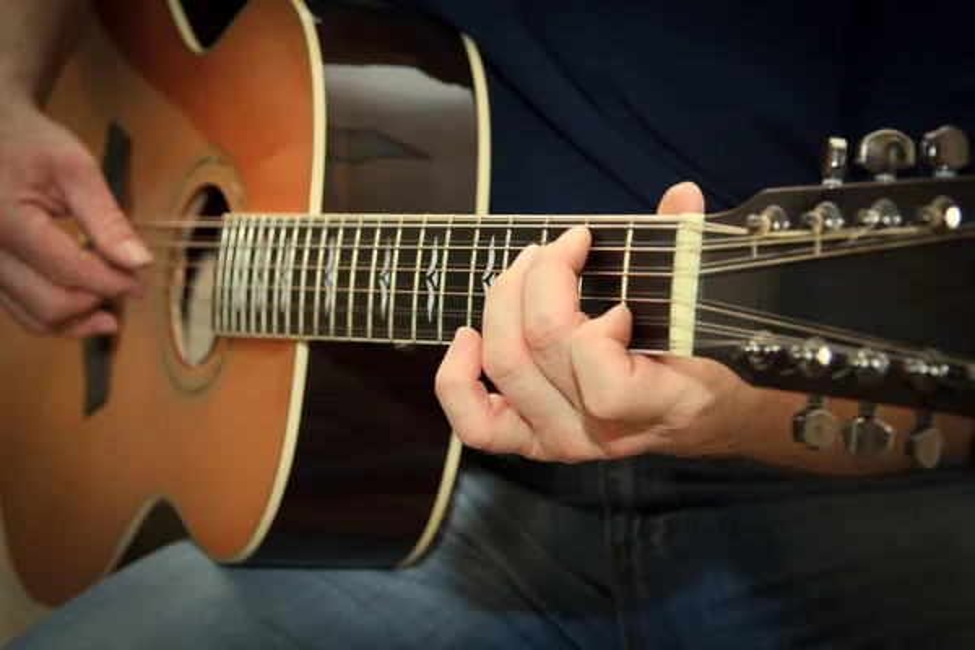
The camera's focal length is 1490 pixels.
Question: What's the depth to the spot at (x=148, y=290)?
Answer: Its depth is about 36.4 inches.

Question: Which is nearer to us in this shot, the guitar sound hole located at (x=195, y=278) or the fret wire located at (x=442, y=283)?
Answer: The fret wire, I think.

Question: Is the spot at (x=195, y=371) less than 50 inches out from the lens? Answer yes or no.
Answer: Yes.

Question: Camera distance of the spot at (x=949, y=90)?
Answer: 28.8 inches, roughly.

